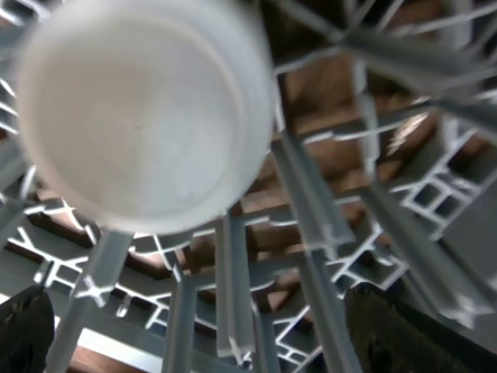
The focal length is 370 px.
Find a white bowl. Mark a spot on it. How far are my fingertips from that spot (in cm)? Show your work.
Where the fingertips would meet: at (193, 304), depth ≈ 9.5 cm
White bowl: at (145, 76), depth ≈ 7.4 cm
Ahead = object depth - fingertip depth = 7.4 - 9.5 = -2.1 cm
Right of the fingertips ≈ -0.9 cm
Down from the fingertips ≈ -5.4 cm
Total distance = √(ahead² + right² + down²) = √((-2.1)² + (-0.9)² + (-5.4)²) = 5.9 cm
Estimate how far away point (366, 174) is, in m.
0.190
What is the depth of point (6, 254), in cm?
23.3
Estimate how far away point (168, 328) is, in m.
0.193
